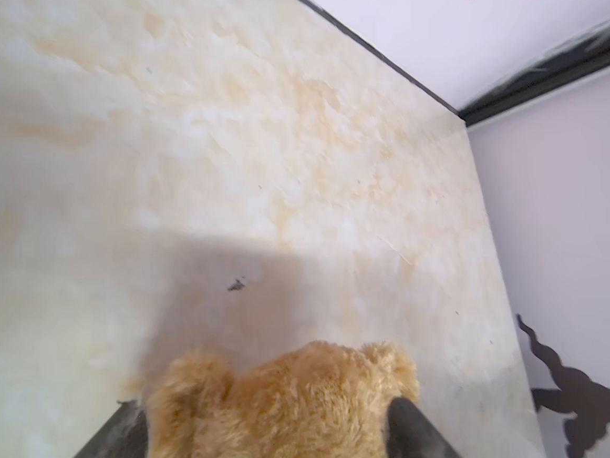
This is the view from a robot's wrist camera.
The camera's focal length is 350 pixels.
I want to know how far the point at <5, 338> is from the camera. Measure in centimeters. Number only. 14.2
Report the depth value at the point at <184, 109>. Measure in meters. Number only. 0.241
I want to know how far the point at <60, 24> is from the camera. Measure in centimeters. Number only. 18.8
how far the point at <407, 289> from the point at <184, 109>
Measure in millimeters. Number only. 296
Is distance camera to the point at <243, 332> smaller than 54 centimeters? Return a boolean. true
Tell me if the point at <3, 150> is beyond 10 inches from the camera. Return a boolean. false
